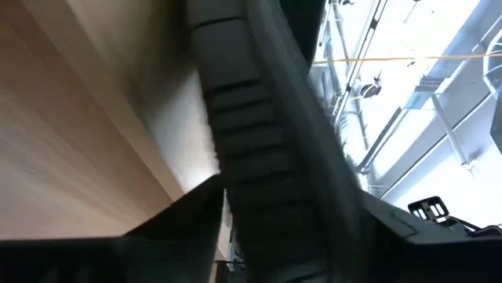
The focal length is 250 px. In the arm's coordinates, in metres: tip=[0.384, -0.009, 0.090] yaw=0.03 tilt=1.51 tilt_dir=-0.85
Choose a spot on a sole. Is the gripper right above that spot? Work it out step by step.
Sole: at (267, 158)
Where the gripper would land: (53, 167)
Gap right in the image ≈ -0.001 m
Gap up in the image ≈ 0.045 m
Image right, in the arm's axes = (cos(yaw), sin(yaw)) = (cos(0.03), sin(0.03)) = (1.000, 0.030)
Image up, in the arm's axes = (-sin(yaw), cos(yaw)) = (-0.030, 1.000)
Move = gap right × image right + gap up × image up = -0.001 × (1.000, 0.030) + 0.045 × (-0.030, 1.000) = (-0.002, 0.045) m
New position = tip + move = (0.384, -0.009) + (-0.002, 0.045) = (0.382, 0.036) m
Length of the move = √((-0.002)² + 0.045²) = 0.045 m
Lined up (within 0.02 m)? 0.045 ≥ 0.02, so no
